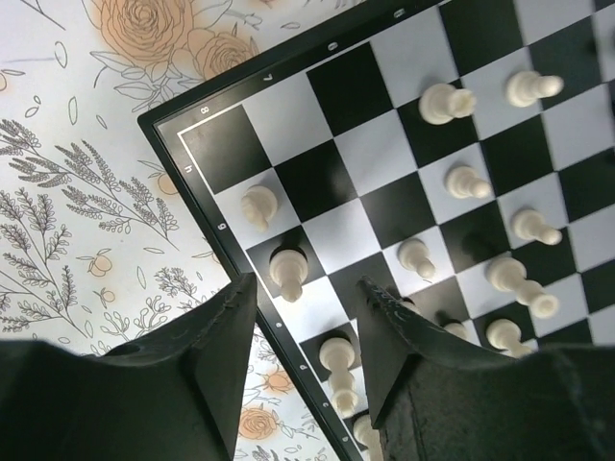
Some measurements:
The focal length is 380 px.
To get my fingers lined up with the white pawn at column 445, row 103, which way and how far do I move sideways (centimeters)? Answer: 5.7 to the right
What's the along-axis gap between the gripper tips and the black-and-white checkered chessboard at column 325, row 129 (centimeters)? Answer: 6.8
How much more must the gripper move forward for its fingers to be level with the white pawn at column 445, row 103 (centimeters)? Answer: 5.8
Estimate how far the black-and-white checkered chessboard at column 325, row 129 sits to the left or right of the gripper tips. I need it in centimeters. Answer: 0.9 to the right
